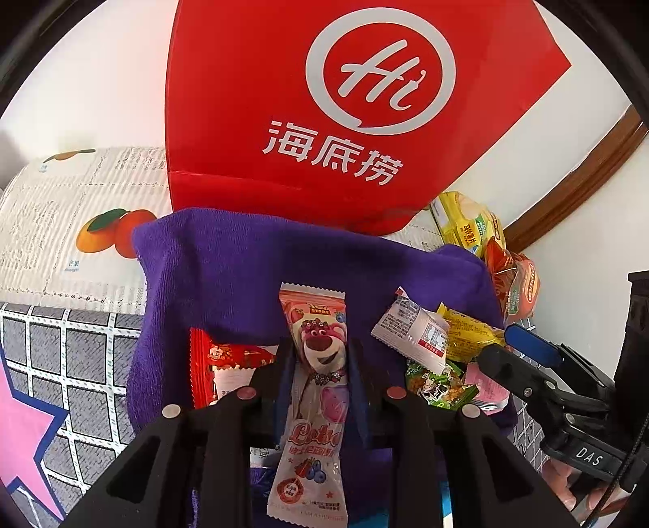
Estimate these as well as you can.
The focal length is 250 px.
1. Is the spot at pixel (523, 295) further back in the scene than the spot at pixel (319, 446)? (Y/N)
Y
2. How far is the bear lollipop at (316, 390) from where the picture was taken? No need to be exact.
0.11 m
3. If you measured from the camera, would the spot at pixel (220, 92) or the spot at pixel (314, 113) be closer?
The spot at pixel (220, 92)
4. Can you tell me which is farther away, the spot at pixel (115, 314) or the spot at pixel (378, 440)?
The spot at pixel (115, 314)
